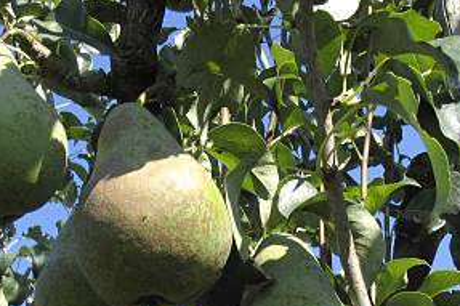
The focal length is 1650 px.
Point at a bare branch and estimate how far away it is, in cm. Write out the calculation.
Position in the image: (60, 68)
Edges: (5, 32), (106, 95)
Apparent span = sqrt((106 - 5)^2 + (95 - 32)^2) = 119 px
Real span: about 6.4 cm
Depth = focal length * real span / apparent span = 1650 * 6.4 / 119 = 88.7 cm
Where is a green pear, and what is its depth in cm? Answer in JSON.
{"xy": [149, 217], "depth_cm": 76.9}
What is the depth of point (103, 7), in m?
0.959
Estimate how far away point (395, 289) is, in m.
0.888
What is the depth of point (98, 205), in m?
0.781
